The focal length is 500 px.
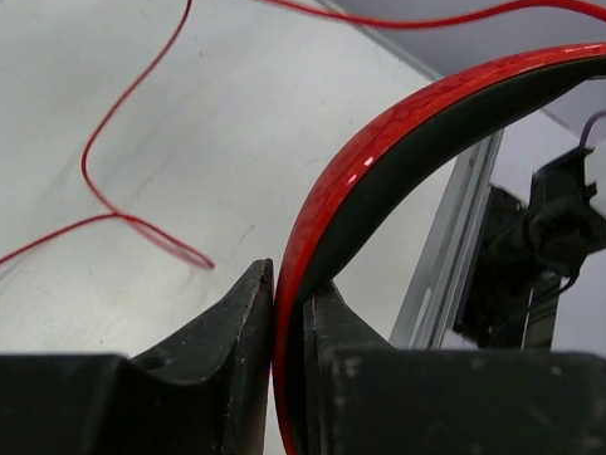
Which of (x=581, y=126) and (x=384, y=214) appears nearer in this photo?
(x=384, y=214)

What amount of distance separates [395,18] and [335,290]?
2.111ft

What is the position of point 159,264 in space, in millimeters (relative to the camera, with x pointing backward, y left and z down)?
(-389, 113, 29)

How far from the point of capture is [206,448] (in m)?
0.06

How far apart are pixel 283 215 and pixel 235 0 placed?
28.3 cm

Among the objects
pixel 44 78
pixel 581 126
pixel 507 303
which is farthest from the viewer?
pixel 581 126

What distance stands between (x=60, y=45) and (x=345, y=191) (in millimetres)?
438

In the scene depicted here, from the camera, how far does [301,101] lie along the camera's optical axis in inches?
20.83

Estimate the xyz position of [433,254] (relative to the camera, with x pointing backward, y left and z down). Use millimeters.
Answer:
(-500, -132, 27)

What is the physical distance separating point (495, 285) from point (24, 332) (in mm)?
421

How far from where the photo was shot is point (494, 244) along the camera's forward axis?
0.50 meters

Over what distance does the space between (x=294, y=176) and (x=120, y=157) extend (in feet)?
0.52

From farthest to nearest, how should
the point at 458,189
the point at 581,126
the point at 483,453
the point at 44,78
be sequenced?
1. the point at 581,126
2. the point at 458,189
3. the point at 44,78
4. the point at 483,453

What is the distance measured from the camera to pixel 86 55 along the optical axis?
1.488 ft

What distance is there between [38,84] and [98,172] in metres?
0.10

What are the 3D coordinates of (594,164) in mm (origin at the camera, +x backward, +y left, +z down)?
(-394, -236, -52)

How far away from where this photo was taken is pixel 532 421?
3.5 cm

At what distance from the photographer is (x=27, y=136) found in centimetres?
39.6

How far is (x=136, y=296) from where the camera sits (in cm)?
37.1

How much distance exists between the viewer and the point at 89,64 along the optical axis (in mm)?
450

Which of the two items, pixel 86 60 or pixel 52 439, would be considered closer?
pixel 52 439

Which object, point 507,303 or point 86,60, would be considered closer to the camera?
point 86,60

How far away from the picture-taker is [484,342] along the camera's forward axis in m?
0.47
